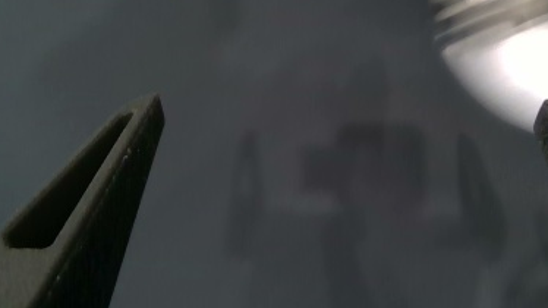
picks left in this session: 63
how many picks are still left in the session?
there are 63 picks left.
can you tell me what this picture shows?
a blurry close view of a dark grey surface with faint reflections, a dark gripper finger on the left and a bright silvery rounded object with ridges at the top right.
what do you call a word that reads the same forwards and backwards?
a palindrome
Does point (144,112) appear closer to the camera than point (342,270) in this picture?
yes
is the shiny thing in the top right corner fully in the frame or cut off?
it's cut off by the edge of the picture.
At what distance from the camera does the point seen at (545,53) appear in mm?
211
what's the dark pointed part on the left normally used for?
gripping and picking things up
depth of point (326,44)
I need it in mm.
231
